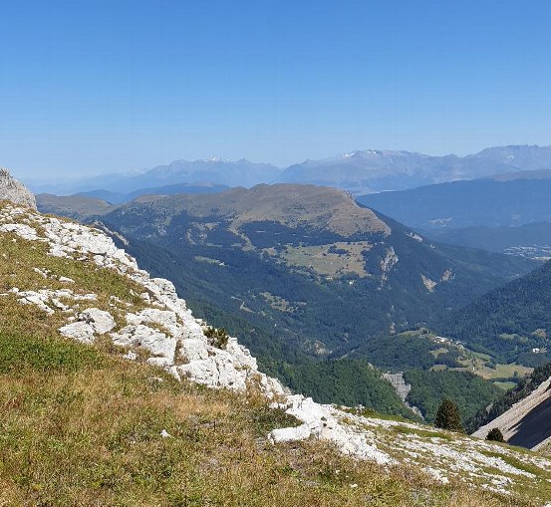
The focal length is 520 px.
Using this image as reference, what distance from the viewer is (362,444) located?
19.8 metres

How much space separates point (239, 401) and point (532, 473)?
18360 mm

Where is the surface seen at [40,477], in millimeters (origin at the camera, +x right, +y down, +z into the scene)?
(-5718, 5561, 13532)

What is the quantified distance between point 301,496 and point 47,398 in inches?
344

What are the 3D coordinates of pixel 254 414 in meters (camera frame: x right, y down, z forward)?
(-0.67, 6.00, 19.48)

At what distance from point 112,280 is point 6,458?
1935cm

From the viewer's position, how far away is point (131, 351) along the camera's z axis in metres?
22.8

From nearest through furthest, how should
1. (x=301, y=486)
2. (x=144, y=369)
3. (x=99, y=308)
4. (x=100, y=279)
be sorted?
(x=301, y=486) < (x=144, y=369) < (x=99, y=308) < (x=100, y=279)

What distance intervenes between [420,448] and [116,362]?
1614 cm

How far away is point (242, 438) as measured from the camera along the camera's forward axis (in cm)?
1711

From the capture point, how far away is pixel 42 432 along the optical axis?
50.8 ft

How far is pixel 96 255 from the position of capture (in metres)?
36.3

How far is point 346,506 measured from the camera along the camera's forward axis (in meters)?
14.0

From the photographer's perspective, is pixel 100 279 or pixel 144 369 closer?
pixel 144 369

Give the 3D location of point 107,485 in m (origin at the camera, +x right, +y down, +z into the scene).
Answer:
(-4.17, 5.89, 13.69)

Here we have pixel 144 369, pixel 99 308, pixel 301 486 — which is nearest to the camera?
pixel 301 486

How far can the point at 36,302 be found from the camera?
24.9 meters

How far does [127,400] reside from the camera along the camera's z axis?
17.9m

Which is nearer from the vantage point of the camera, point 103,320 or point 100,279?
point 103,320

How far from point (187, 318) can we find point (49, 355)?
1153cm

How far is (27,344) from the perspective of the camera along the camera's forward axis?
67.9 feet

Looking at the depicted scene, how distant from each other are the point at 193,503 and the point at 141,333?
11.7 m
